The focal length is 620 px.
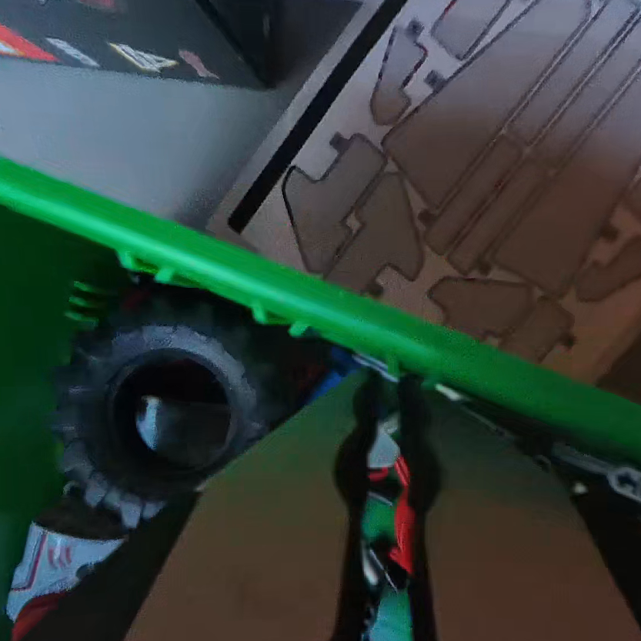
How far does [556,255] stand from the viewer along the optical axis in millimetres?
167

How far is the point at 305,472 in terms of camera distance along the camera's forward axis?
0.097 m

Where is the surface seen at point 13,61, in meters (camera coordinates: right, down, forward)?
(-0.081, -0.066, 0.196)

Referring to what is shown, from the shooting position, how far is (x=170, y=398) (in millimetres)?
158

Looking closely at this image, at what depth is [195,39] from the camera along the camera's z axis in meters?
0.152

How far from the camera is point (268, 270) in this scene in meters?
0.080

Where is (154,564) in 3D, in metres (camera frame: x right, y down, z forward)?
(-0.022, 0.033, 0.081)

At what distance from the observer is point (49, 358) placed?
166 millimetres

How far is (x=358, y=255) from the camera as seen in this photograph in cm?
17.7

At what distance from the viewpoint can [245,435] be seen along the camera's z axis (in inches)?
5.60

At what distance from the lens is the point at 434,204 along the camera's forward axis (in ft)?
0.568
